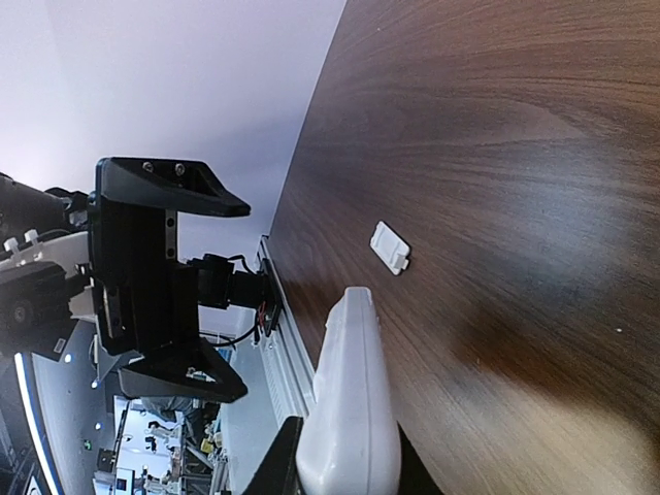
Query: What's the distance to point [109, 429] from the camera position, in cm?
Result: Approximately 340.7 centimeters.
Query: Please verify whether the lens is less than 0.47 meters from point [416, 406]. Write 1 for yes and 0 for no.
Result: 1
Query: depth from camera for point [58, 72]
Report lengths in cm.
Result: Approximately 53.8 centimeters.
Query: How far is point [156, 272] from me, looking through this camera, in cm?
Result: Approximately 19.7 centimeters.
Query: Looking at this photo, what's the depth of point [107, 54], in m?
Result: Approximately 0.563 meters.
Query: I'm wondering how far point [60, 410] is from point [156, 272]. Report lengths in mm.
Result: Approximately 4812 millimeters.
